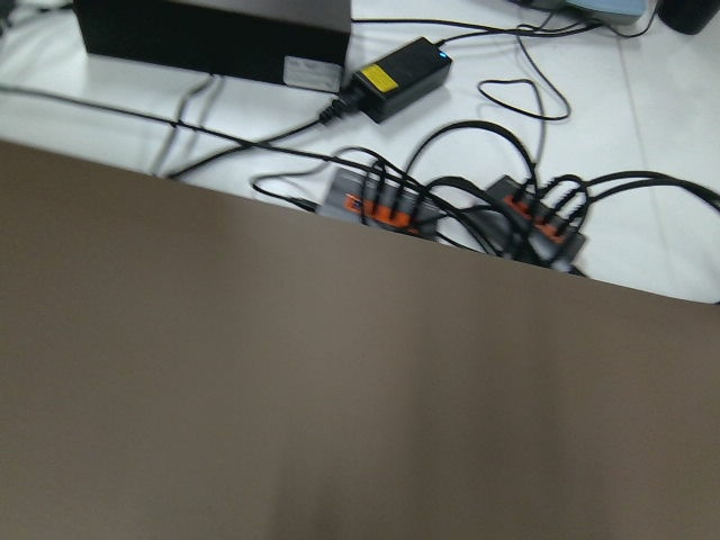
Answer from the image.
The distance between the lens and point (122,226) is 26.3 cm.
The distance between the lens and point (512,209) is 42.5 cm.
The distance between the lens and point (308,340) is 27.9 cm.
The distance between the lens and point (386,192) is 40.7 cm.
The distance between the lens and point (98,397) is 22.7 cm.
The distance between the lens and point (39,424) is 21.4 cm.
